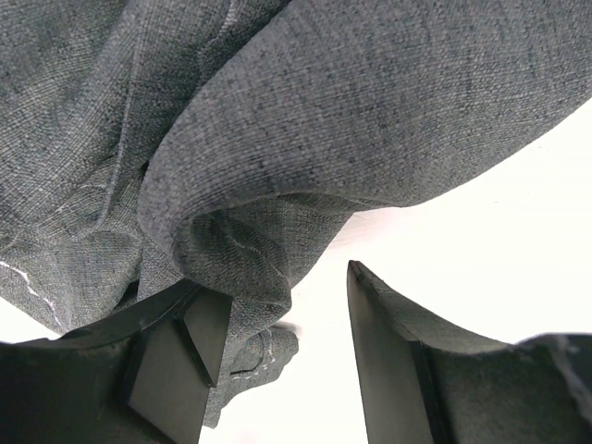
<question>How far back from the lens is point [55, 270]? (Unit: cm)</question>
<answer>19.1cm</answer>
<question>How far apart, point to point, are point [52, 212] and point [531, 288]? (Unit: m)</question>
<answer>0.280m</answer>
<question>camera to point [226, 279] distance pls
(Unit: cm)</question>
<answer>13.1cm</answer>
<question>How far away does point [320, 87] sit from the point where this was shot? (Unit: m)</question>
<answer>0.104m</answer>
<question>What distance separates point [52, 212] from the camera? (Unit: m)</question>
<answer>0.149m</answer>
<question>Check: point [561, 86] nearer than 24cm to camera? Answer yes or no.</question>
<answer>Yes</answer>
